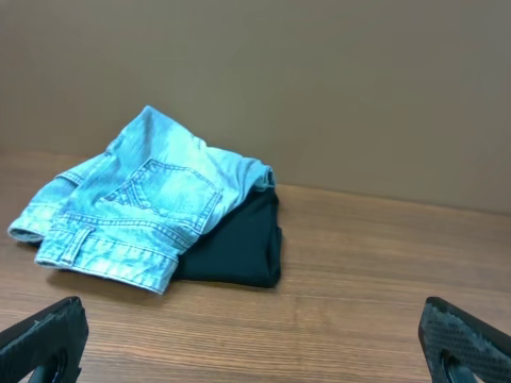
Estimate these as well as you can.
* **lateral correction for the denim shorts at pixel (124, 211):** left
* **approach-axis distance from fingertips to the denim shorts (inches):** 10.9
